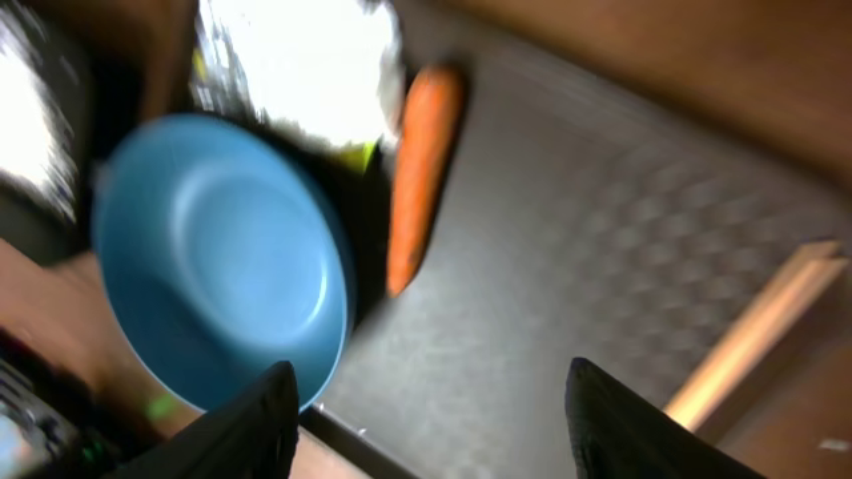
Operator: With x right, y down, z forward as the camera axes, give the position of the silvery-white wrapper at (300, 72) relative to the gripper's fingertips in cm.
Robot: [-6.9, -12.9, 15.0]
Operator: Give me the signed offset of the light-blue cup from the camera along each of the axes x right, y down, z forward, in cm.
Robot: [-14.9, 0.8, 32.3]
